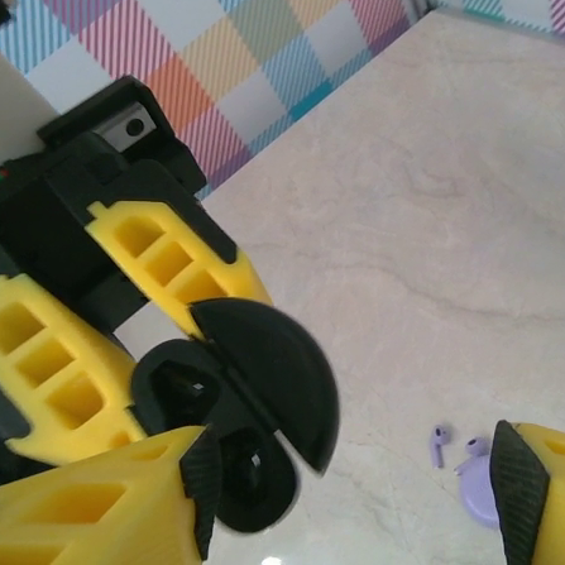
The Euclidean distance from the gripper fingertips to the earbud near (441,437) is 13 in.
